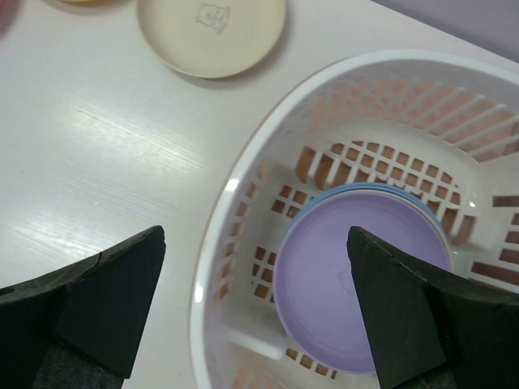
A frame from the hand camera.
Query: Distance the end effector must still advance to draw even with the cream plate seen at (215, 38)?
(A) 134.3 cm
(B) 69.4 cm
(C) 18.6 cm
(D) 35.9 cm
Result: (D) 35.9 cm
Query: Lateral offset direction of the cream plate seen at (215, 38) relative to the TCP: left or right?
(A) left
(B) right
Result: (A) left
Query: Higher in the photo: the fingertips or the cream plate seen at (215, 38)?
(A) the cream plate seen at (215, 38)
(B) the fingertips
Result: (A) the cream plate seen at (215, 38)
